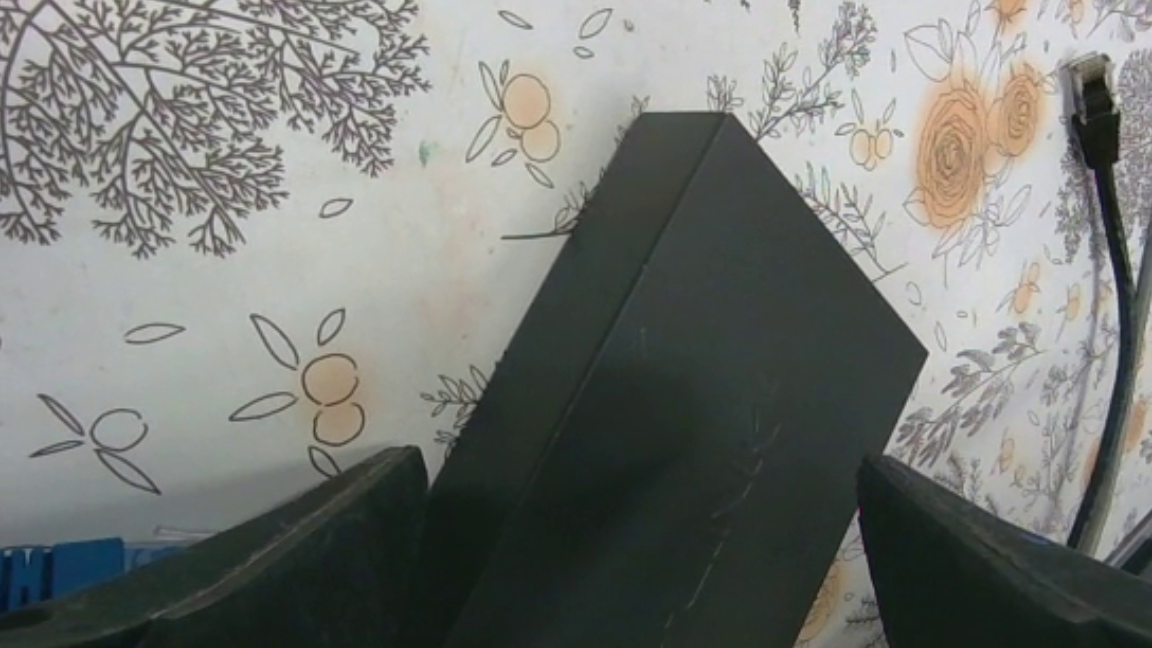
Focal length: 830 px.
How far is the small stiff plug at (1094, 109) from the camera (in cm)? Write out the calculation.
Actual span ~ 4.0 cm
Edges: (1088, 55), (1101, 166)
Apparent span = sqrt((1101 - 1088)**2 + (166 - 55)**2) = 112 px
Depth = focal length * actual span / apparent span = 830 * 4.0 / 112 = 29.6 cm
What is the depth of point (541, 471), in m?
0.137
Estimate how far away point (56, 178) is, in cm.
10.9
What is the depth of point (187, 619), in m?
0.076
